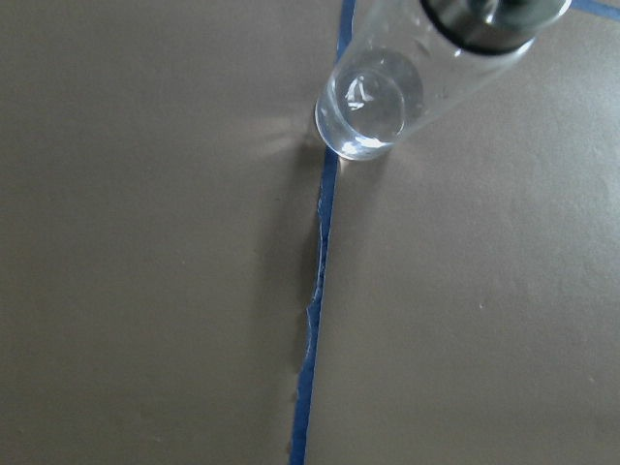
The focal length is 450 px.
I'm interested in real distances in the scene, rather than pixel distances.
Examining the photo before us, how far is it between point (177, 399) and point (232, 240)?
103mm

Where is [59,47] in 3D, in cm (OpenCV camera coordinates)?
(-15.2, -11.1, 27.0)

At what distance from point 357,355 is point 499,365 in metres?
0.107

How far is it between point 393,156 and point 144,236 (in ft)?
0.568

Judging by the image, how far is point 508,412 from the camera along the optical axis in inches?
12.64

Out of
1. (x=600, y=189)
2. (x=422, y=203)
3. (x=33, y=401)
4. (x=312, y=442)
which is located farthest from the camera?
(x=600, y=189)

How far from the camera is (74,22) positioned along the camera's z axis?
0.893 ft

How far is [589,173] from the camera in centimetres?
34.7

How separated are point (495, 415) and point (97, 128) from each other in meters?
0.328

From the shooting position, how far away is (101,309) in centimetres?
26.7

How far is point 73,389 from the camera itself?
26.2cm

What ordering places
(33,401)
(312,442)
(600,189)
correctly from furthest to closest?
(600,189) > (312,442) > (33,401)

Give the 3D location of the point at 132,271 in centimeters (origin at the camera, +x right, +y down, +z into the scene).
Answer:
(-10.9, 2.5, 27.2)

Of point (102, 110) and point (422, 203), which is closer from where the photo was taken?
point (102, 110)

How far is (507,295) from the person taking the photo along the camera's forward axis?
0.326 metres

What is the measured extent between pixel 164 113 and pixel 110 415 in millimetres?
185

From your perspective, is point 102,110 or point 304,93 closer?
point 102,110

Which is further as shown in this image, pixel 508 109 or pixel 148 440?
pixel 508 109

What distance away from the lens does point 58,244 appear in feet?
0.866

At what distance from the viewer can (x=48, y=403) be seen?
0.847 feet

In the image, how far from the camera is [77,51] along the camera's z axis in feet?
0.892

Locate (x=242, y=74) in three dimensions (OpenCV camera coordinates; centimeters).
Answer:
(-4.5, -10.3, 29.3)

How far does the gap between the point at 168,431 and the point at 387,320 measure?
0.510 feet
